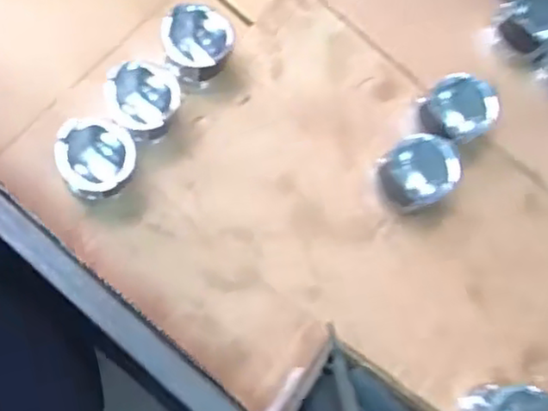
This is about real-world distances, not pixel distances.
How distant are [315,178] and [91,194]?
0.270m

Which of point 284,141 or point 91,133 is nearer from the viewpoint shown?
point 91,133

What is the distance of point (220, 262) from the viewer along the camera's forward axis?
78.1cm

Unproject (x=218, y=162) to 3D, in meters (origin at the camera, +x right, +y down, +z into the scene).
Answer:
(-0.068, -0.053, 0.800)

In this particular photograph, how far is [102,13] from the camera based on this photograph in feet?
2.787

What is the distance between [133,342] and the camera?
39.9 cm

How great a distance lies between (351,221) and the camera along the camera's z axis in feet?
2.710

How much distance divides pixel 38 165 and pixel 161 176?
5.81 inches

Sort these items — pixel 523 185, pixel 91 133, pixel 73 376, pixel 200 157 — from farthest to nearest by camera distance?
pixel 523 185
pixel 200 157
pixel 91 133
pixel 73 376

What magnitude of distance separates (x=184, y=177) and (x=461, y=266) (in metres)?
0.360

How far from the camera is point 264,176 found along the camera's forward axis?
0.798 m

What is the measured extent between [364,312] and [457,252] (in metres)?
0.146

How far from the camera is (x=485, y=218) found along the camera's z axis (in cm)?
87.1

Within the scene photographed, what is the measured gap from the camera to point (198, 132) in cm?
81.2

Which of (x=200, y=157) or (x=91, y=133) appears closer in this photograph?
(x=91, y=133)

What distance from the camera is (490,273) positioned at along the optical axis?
0.861 m

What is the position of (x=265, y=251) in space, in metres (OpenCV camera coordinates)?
(-0.011, 0.054, 0.798)

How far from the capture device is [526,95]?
921 mm

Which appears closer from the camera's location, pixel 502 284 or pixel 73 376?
pixel 73 376

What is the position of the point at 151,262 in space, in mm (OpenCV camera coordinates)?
(-146, 67, 773)

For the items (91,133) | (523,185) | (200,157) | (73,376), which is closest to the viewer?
(73,376)

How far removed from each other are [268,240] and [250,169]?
89mm

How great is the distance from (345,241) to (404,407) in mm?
201
